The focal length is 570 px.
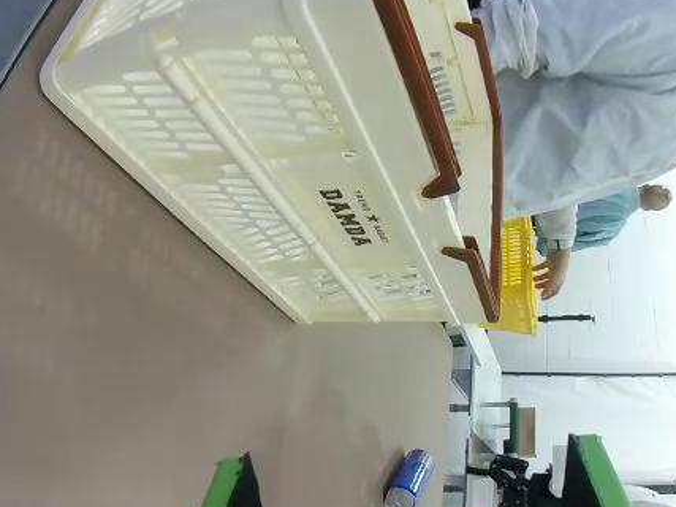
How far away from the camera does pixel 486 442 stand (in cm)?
295.3

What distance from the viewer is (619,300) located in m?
4.382

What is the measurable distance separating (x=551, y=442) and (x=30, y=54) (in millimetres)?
4547

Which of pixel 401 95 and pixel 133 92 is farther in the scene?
pixel 133 92

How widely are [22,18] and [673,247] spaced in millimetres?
4838

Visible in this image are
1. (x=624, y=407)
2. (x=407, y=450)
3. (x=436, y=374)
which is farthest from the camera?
(x=624, y=407)

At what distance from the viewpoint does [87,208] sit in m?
0.333

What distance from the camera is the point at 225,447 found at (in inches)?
17.81

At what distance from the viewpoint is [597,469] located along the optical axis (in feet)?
0.403

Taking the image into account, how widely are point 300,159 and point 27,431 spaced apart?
22.0 cm

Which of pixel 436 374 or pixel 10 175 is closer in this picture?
pixel 10 175

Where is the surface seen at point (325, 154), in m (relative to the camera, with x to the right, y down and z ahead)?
(-0.008, -0.056, 0.324)

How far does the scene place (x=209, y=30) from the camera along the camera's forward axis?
0.249 metres

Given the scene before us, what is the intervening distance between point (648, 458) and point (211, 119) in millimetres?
4494

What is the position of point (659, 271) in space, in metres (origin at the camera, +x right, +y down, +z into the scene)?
(2.704, 0.110, 4.323)

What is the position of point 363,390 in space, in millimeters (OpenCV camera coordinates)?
(34, 187, 768)

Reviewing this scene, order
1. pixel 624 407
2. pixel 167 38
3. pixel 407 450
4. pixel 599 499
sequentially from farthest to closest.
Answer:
pixel 624 407
pixel 407 450
pixel 167 38
pixel 599 499

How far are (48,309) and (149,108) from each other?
126 millimetres

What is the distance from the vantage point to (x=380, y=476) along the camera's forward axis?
2.673ft

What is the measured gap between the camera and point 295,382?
57.9cm

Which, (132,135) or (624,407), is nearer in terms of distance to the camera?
(132,135)

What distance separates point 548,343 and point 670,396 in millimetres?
1122

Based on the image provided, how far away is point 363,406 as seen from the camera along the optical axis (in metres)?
0.765
